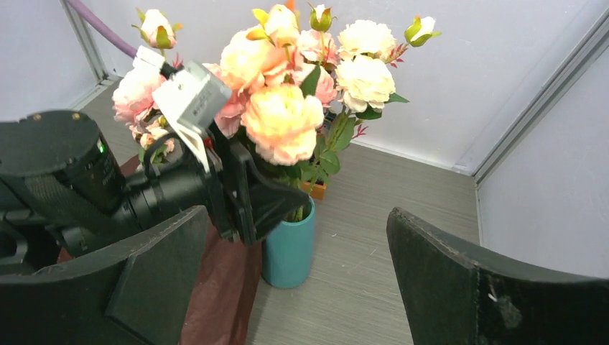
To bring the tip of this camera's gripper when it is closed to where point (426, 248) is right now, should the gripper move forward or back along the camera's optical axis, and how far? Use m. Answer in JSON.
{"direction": "back", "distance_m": 0.046}

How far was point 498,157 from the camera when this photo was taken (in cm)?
76.8

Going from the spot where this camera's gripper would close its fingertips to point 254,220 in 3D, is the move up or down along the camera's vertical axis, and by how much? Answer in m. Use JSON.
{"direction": "down", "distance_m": 0.022}

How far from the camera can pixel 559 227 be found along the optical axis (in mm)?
527

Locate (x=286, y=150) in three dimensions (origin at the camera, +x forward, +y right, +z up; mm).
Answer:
(267, -12, 22)

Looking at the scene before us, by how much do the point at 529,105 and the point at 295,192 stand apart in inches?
25.96

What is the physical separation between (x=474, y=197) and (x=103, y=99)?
3.509ft

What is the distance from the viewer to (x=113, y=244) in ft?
0.319

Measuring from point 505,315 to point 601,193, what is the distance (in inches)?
22.79

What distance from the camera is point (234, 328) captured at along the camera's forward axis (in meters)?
0.502

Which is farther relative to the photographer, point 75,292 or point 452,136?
point 452,136

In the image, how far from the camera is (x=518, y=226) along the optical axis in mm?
631

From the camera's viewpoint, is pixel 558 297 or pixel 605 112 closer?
pixel 558 297

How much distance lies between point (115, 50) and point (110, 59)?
0.053 meters

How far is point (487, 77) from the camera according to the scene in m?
0.682

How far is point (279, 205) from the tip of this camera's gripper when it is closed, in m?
0.156

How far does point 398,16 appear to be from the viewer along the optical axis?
64.9 cm

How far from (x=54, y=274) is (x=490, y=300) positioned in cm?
9.8

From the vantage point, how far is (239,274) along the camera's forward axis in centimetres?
56.0

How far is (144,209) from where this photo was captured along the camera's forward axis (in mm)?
235

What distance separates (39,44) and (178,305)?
0.996m

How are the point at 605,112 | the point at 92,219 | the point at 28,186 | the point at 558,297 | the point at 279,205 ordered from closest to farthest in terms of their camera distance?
the point at 558,297
the point at 28,186
the point at 92,219
the point at 279,205
the point at 605,112

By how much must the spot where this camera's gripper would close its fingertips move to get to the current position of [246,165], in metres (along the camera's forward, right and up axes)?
(0.096, -0.039, 0.026)

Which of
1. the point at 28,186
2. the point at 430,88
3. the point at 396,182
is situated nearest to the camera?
the point at 28,186

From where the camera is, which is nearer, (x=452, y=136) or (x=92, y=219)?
(x=92, y=219)

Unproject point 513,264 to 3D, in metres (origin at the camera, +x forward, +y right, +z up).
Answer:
(0.081, 0.056, -0.023)

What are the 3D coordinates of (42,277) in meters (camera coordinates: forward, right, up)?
(0.064, -0.054, -0.021)
